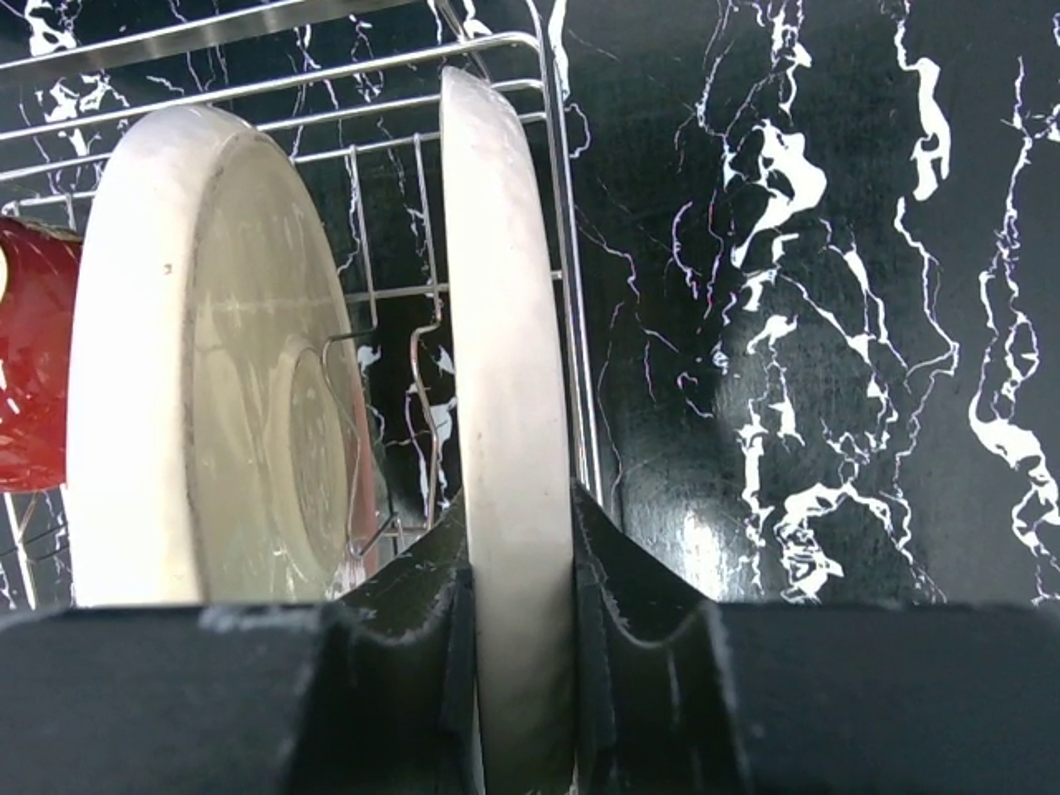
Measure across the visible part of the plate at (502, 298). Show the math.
True size ≈ 1.5 cm
Edges: (458, 432), (566, 425)
Apparent size = √((566 − 458)² + (432 − 425)²) = 108 px
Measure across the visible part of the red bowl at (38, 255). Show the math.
True size ≈ 10.4 cm
Edges: (40, 226), (40, 489)
Apparent size = 489 − 226 = 263 px
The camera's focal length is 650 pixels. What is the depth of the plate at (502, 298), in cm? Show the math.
Distance from the camera = focal length × true size ÷ apparent size = 650 × 1.5 ÷ 108 = 9.0 cm
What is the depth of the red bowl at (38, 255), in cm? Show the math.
Distance from the camera = focal length × true size ÷ apparent size = 650 × 10.4 ÷ 263 = 25.7 cm
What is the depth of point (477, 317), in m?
0.09
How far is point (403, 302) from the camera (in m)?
0.31
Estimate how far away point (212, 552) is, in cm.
11.5
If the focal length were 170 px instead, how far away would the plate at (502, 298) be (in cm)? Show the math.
Distance from the camera = focal length × true size ÷ apparent size = 170 × 1.5 ÷ 108 = 2.4 cm
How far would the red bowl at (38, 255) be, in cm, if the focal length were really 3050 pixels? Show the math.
Distance from the camera = focal length × true size ÷ apparent size = 3050 × 10.4 ÷ 263 = 120.6 cm
